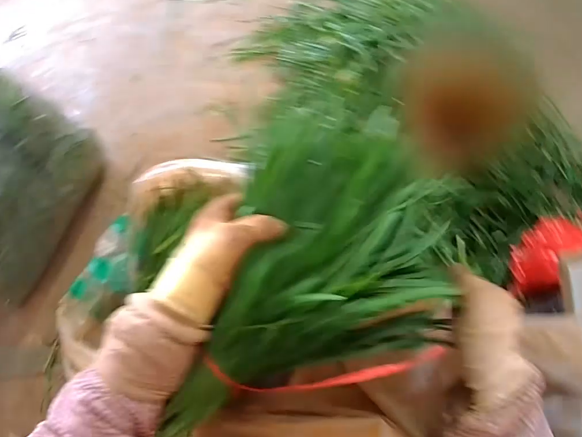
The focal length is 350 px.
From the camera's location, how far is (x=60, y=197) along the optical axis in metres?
0.736

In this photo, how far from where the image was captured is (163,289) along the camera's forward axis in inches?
10.81

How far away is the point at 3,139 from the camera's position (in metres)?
0.554

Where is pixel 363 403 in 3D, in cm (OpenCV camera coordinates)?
(9.1, 19.6, 34.9)

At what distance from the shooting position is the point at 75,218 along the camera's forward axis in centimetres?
81.3

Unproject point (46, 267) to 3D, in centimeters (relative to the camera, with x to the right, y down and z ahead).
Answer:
(-64.6, 12.3, 77.6)

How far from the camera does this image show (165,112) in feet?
3.434

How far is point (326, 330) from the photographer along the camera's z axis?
299 mm

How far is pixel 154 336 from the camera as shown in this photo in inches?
10.20

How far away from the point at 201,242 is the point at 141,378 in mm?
131

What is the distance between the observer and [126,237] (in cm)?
78.4

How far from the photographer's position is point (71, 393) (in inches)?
9.92

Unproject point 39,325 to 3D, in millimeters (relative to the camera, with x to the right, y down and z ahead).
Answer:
(-682, 295, 764)
